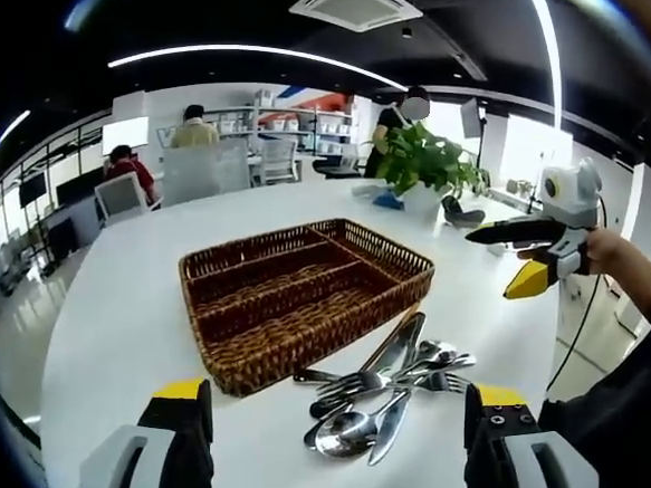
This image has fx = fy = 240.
Along the optical axis, the wicker tray at pixel x=306, y=305 is offset behind pixel x=428, y=426 by 0.16 metres.
The estimated depth of pixel x=156, y=147 from the camera is 3.29 metres.
Pixel x=292, y=126 has a depth from the camera of 4.22 metres.
The range from the camera to pixel x=195, y=98 is 3.34 metres.
